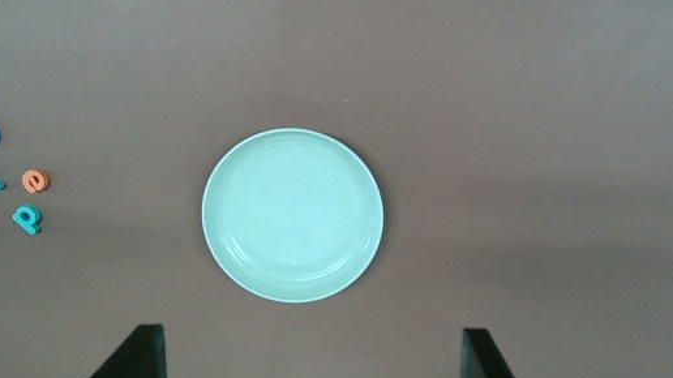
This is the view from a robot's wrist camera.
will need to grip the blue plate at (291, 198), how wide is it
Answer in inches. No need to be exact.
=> Best guess: 8 inches.
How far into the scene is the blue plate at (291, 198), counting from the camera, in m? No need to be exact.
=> 0.57 meters or so.
